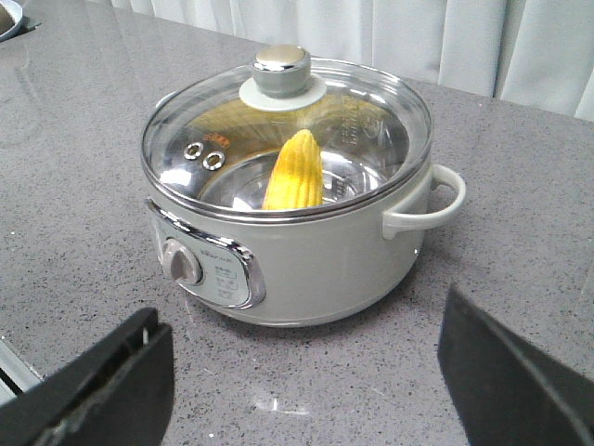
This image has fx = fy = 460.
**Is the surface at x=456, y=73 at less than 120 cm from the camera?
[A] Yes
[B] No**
[A] Yes

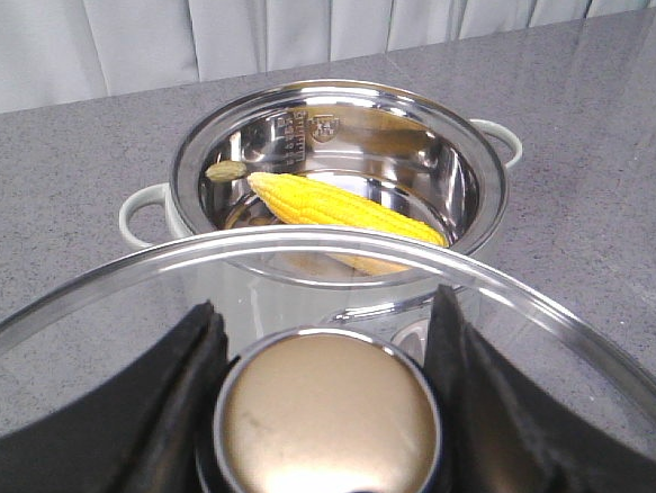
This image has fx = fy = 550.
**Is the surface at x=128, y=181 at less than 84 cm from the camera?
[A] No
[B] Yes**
[B] Yes

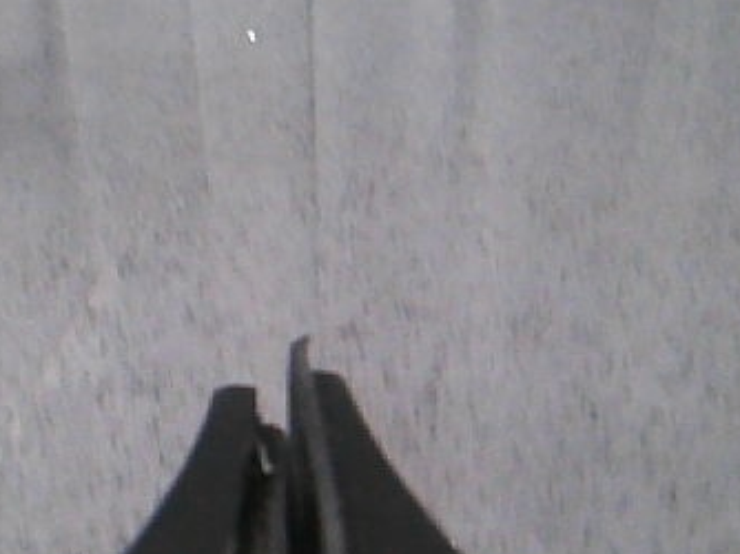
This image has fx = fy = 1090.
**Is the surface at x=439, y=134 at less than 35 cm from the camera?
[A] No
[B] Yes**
[A] No

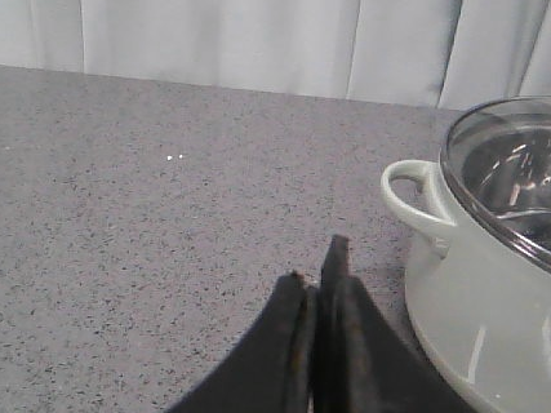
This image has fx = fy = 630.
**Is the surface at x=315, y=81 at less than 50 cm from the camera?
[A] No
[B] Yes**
[A] No

